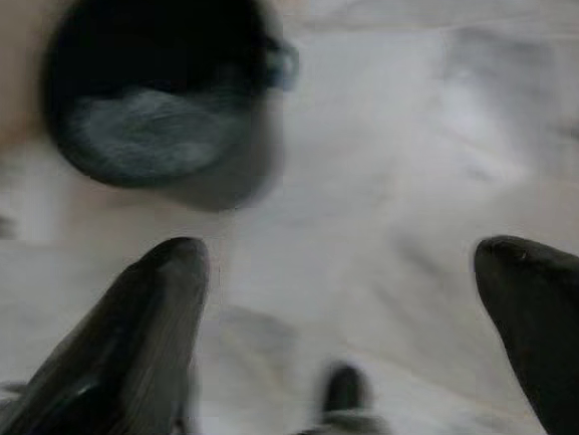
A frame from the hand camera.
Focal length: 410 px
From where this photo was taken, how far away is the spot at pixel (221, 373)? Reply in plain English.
The spot at pixel (221, 373) has a depth from the camera of 26.1 inches.
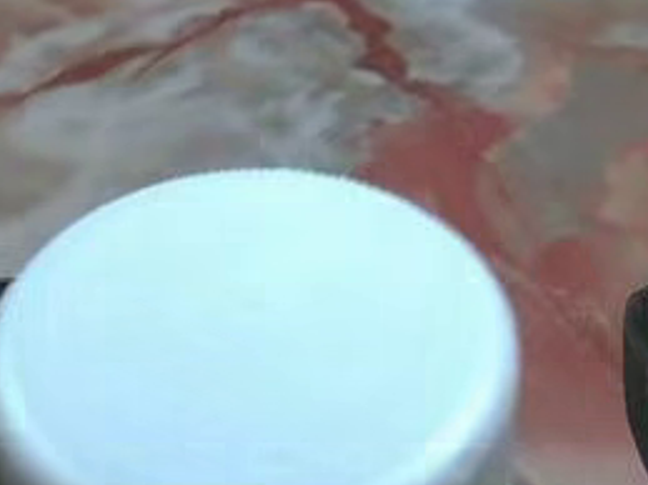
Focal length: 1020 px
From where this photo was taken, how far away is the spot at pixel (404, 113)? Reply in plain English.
The spot at pixel (404, 113) has a depth from the camera of 12.7 inches.
